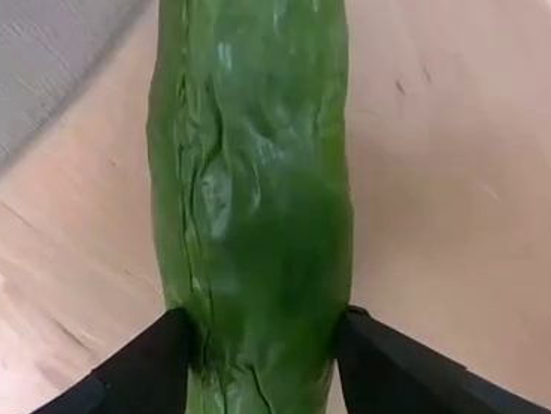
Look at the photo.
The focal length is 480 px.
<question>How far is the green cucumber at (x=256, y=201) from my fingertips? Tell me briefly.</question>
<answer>Measured from the fingertips, the green cucumber at (x=256, y=201) is 3.5 centimetres away.</answer>
